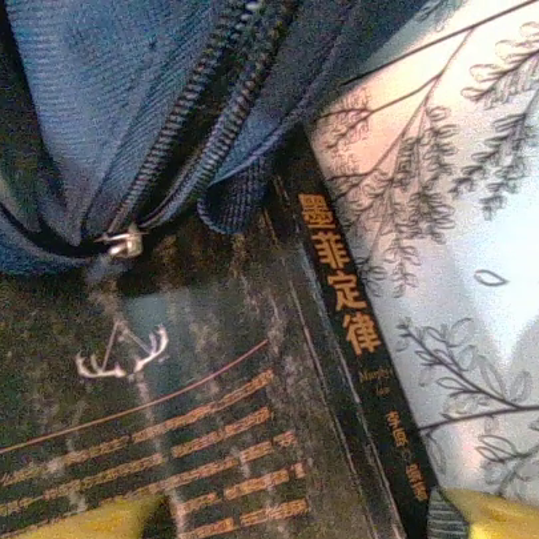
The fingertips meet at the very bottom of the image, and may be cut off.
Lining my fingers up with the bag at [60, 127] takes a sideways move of 1.6in to the left.
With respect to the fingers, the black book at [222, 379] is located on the left.
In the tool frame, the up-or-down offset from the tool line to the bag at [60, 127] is 2.5in up.
